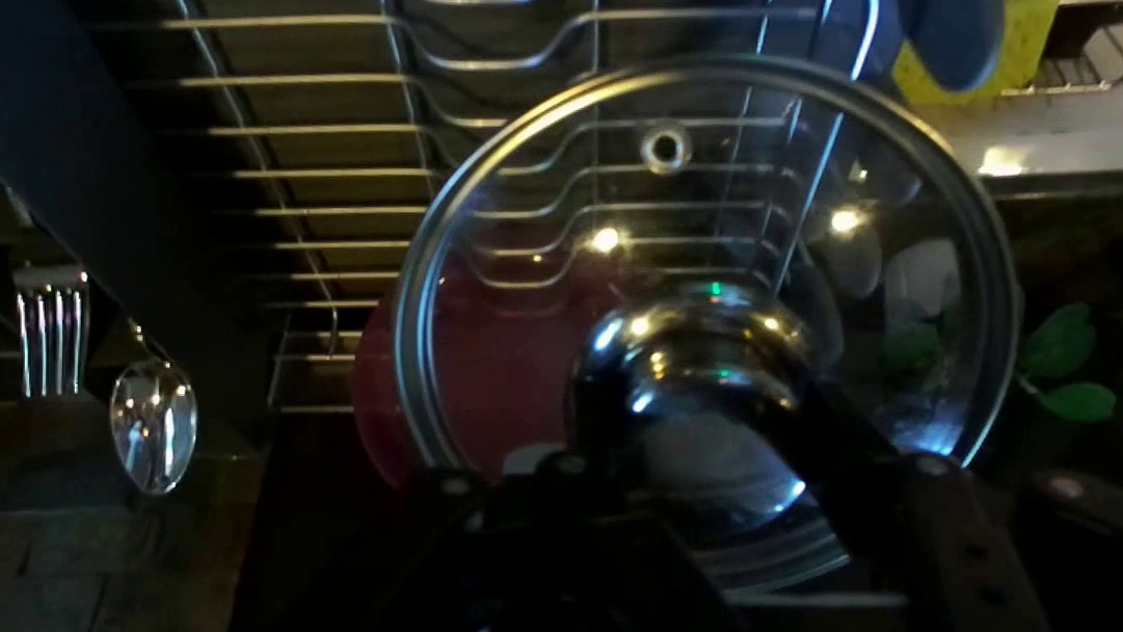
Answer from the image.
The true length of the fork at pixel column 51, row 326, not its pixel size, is 5 cm.
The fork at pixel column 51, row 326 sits 31 cm from the camera.
